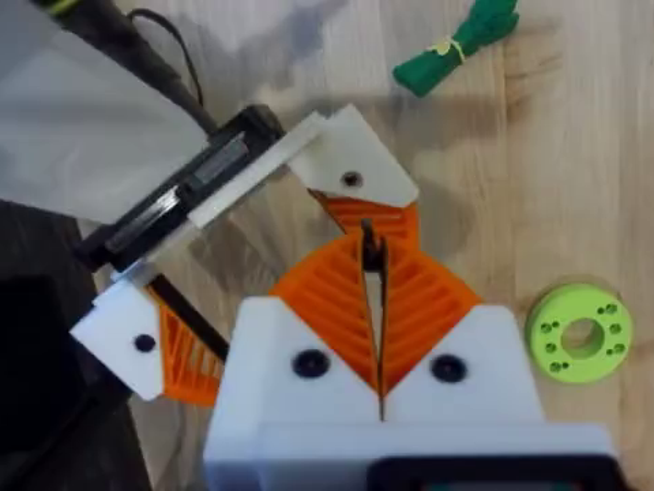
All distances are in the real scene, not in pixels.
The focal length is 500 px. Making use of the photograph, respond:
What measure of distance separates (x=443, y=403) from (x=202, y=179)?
0.460 ft

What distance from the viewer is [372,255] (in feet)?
0.600

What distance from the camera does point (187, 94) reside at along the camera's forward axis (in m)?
0.237

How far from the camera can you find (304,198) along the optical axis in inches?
16.26

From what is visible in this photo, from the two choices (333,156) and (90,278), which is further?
(90,278)

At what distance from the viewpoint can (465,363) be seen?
0.455 ft

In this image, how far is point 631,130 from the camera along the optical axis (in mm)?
382

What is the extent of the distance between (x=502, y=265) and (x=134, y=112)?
1.079 ft

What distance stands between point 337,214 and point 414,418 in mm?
136

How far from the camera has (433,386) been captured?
0.424 feet

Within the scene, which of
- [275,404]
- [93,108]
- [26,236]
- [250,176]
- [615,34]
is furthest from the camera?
[26,236]

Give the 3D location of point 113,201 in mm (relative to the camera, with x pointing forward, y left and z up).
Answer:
(204, 83, 18)

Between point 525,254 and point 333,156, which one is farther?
point 525,254

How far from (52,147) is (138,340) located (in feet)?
0.390

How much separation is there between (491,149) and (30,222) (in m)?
1.364

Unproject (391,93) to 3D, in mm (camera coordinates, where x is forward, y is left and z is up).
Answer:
(387, -51, 120)

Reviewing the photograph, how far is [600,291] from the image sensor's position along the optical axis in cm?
40.0

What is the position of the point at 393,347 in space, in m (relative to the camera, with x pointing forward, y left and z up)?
(0.151, -0.020, -0.031)

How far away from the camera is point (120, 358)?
0.254m

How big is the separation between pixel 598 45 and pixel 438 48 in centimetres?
13.0

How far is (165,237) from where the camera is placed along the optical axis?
0.242m

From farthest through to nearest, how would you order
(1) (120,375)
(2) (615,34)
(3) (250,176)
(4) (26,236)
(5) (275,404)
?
(4) (26,236) → (2) (615,34) → (1) (120,375) → (3) (250,176) → (5) (275,404)

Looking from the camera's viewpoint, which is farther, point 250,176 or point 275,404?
point 250,176
